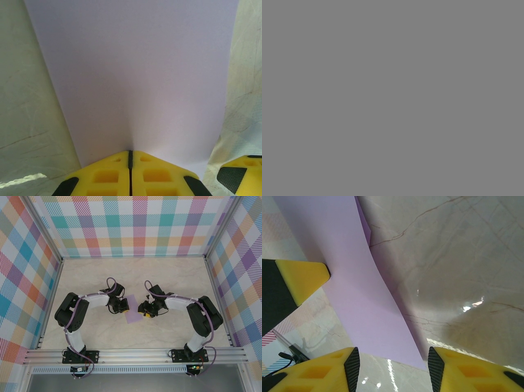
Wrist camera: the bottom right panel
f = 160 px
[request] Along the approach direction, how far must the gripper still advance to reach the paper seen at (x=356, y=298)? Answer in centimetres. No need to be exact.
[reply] 5 centimetres.
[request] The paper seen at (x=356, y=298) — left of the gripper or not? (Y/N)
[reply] Y.
